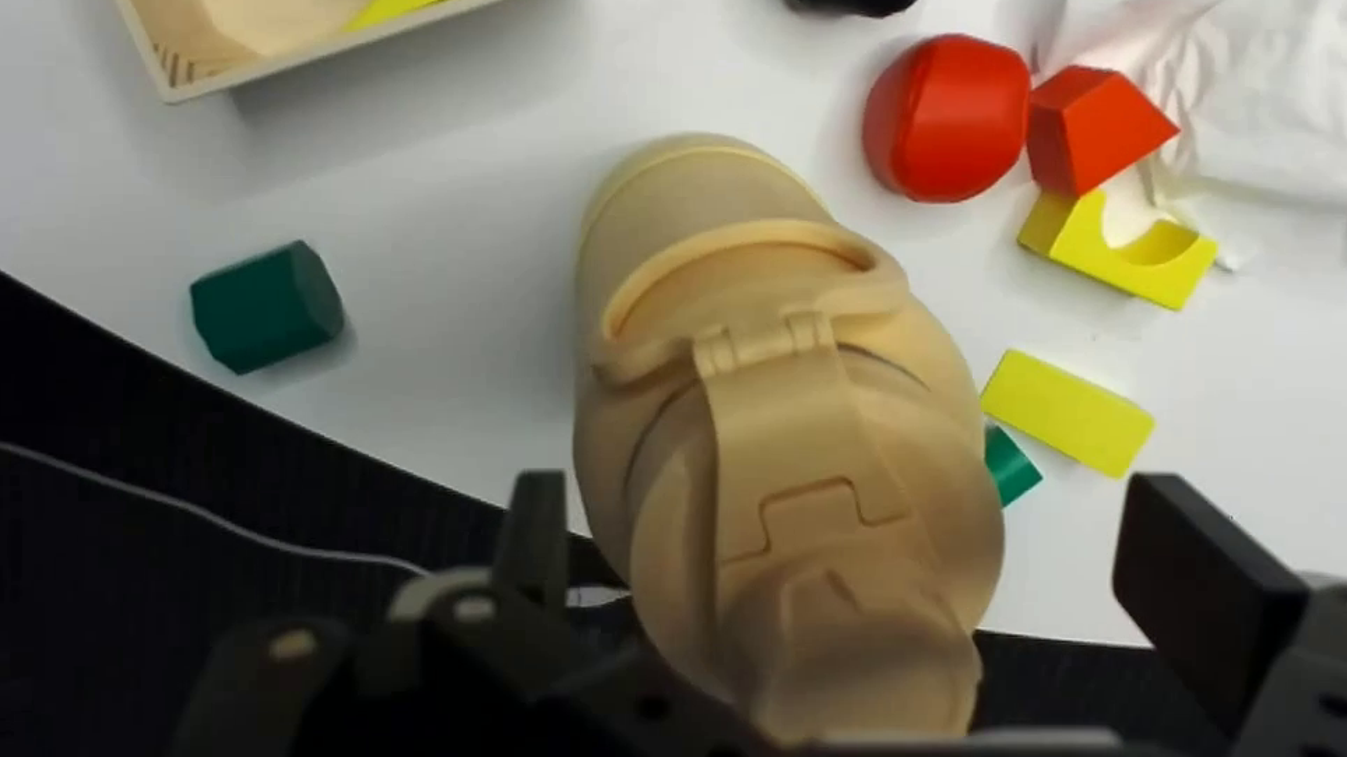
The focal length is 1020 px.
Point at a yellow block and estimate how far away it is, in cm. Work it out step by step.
Position in the image: (1044, 401)
Opposite edges: (993, 375), (1139, 448)
Apparent size = √((1139 - 993)² + (448 - 375)²) = 163 px
Actual size ≈ 6.4 cm
Distance from the camera = focal length · actual size / apparent size = 1020 · 6.4 / 163 = 40.0 cm
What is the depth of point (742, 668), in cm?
17.0
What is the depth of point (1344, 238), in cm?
41.5
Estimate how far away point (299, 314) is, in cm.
36.8
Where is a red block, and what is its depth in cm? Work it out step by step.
Position in the image: (1100, 126)
Opposite edges: (1055, 77), (1119, 172)
Apparent size = √((1119 - 1055)² + (172 - 77)²) = 115 px
Actual size ≈ 4.1 cm
Distance from the camera = focal length · actual size / apparent size = 1020 · 4.1 / 115 = 36.4 cm
